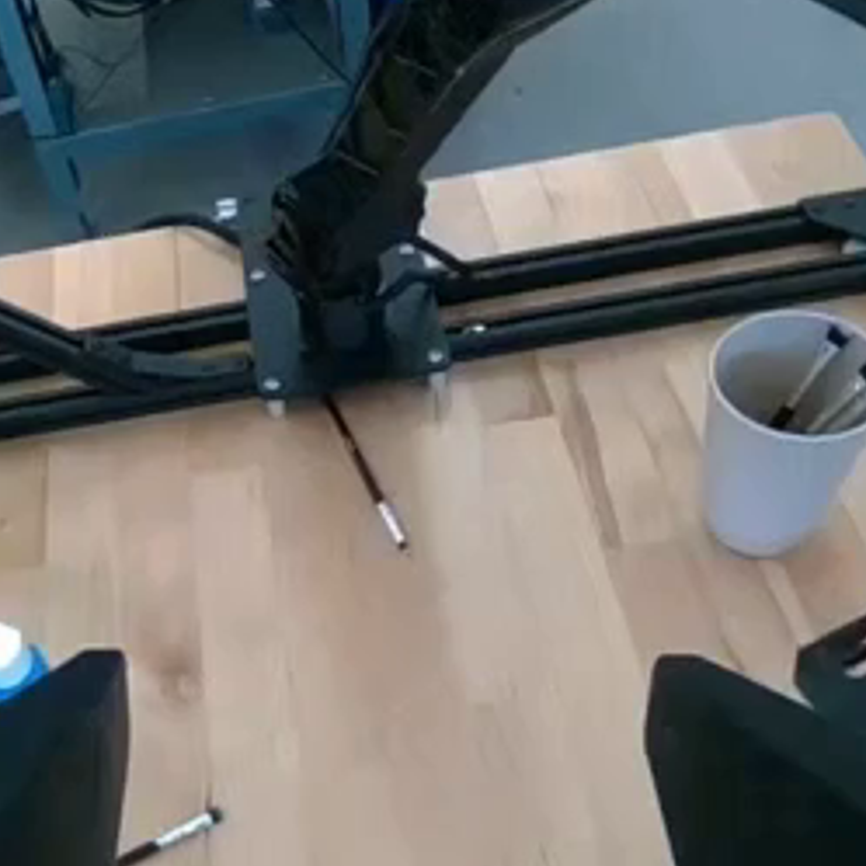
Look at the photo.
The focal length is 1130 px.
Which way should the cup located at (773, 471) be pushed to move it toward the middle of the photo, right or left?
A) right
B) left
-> B
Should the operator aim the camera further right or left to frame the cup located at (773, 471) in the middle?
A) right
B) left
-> A
